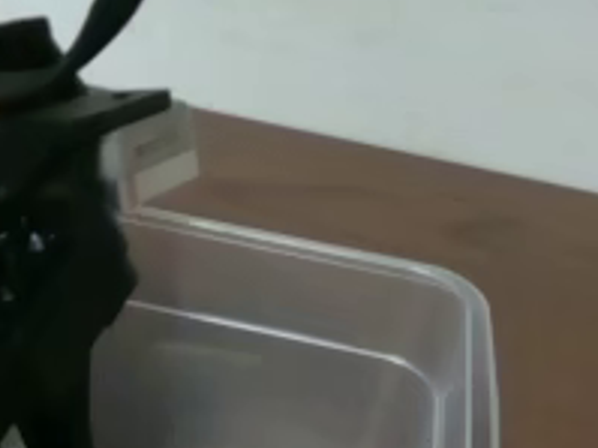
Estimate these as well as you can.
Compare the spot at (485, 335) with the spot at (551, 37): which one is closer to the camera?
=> the spot at (485, 335)
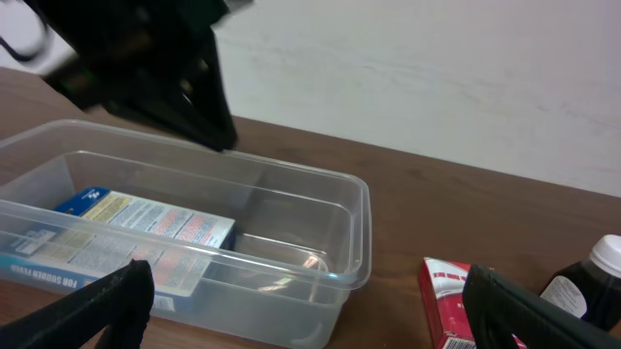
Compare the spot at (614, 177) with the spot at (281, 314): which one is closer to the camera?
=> the spot at (281, 314)
